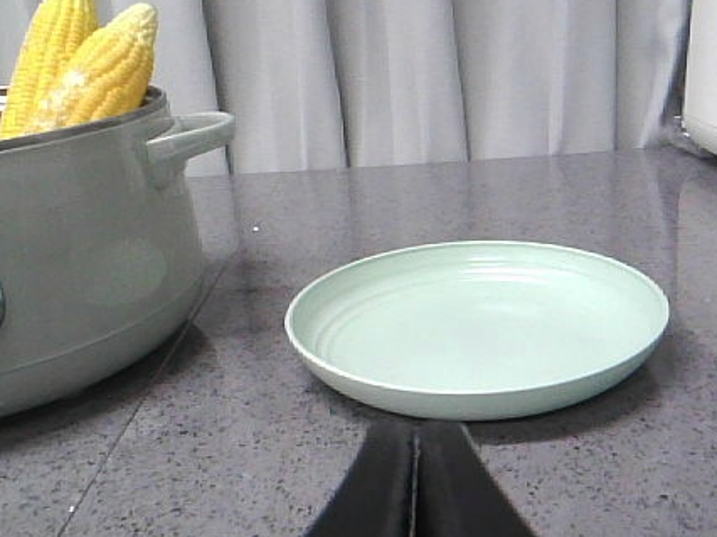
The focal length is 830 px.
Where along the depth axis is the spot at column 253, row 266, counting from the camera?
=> 603 millimetres
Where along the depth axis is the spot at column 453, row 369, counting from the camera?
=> 409 millimetres
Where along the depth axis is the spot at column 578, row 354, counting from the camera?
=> 407 millimetres
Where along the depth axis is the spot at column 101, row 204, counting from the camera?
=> 397 millimetres
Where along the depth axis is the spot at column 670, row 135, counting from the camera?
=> 835 millimetres
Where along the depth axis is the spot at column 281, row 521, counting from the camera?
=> 322 millimetres
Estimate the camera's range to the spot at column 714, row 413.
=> 362 millimetres
